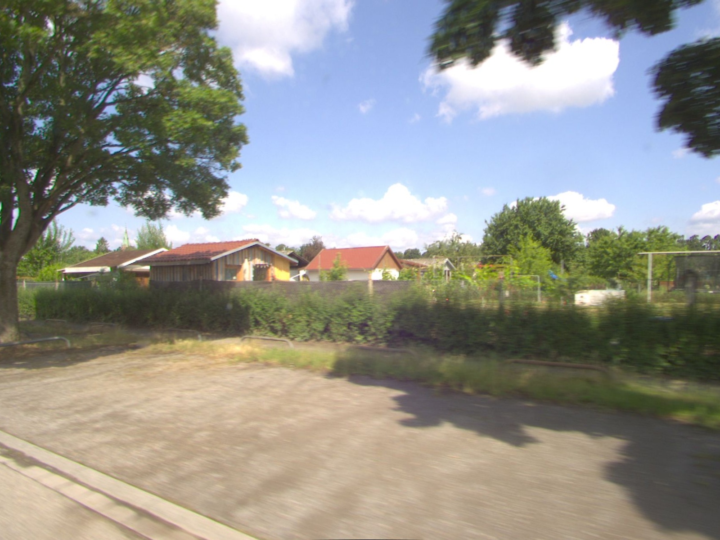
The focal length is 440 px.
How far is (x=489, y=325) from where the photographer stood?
8452 millimetres

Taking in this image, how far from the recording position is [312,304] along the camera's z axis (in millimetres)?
11104

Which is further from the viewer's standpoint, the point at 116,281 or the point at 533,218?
the point at 533,218

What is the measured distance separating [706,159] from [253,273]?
1605 centimetres

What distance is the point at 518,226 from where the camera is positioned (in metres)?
44.8

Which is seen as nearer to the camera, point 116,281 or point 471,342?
point 471,342

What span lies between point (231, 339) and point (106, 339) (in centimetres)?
290

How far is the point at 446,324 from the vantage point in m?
8.94

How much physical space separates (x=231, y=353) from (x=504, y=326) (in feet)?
17.4

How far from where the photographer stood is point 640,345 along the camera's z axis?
23.7 ft

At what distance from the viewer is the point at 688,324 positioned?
6.91m

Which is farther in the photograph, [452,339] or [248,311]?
[248,311]

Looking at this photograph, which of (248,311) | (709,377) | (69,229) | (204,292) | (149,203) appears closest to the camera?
(709,377)

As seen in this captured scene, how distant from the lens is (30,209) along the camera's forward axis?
911 cm

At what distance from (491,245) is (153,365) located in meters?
43.0

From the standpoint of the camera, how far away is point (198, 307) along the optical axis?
1359 cm

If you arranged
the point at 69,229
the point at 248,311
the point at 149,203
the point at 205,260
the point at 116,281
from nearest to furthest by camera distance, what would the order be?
1. the point at 248,311
2. the point at 149,203
3. the point at 205,260
4. the point at 116,281
5. the point at 69,229

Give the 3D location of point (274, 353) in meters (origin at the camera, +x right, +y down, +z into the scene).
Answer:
(-1.61, 1.53, 8.37)

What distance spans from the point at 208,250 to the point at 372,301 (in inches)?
401

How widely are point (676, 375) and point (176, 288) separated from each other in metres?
13.7

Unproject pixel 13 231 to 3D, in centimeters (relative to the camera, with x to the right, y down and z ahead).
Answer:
(-727, -78, 940)

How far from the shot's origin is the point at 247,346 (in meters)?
9.22

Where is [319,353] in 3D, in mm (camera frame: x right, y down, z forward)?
(-769, 1513, 8370)
